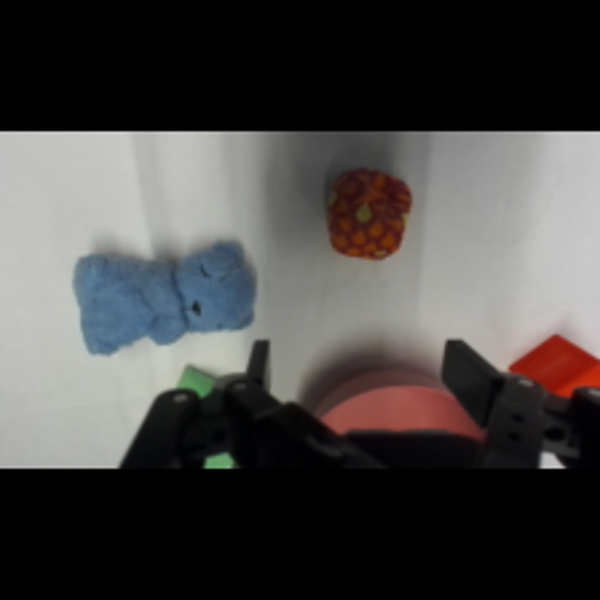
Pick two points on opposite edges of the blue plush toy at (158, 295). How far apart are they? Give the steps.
Physical size ≈ 13.8 cm
Endpoints: (81, 308), (253, 280)
Apparent size = √((253 - 81)² + (308 - 280)²) = 174 px
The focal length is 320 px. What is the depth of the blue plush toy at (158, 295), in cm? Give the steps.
Depth = focal length × physical size / apparent size = 320 × 13.8 / 174 = 25.4 cm
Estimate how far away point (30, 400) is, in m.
0.344
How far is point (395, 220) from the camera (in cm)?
23.3
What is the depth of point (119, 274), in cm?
25.8
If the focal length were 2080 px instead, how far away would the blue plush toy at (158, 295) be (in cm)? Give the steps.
Depth = focal length × physical size / apparent size = 2080 × 13.8 / 174 = 165.0 cm
